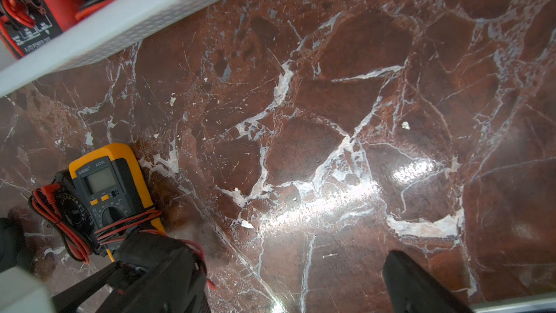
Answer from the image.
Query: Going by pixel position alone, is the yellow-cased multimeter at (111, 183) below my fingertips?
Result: no
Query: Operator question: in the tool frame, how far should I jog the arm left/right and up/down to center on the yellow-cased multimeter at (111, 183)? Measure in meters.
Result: 0.211 meters left, 0.073 meters down
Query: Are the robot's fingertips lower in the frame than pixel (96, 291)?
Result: no
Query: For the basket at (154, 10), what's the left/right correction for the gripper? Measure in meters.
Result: 0.068 meters left
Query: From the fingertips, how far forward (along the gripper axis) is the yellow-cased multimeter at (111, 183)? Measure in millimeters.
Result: 141 millimeters
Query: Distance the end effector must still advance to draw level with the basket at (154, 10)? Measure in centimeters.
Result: 6.0 centimeters
